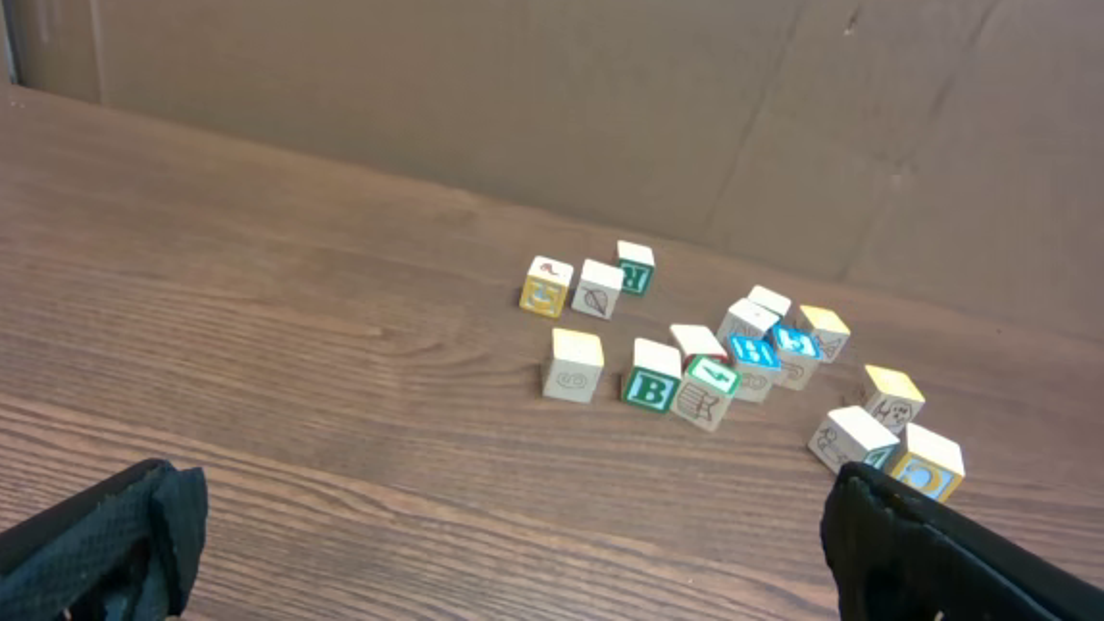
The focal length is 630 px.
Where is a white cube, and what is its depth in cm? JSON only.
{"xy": [854, 439], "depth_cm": 36.0}
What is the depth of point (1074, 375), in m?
0.55
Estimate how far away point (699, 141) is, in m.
0.59
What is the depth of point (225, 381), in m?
0.34
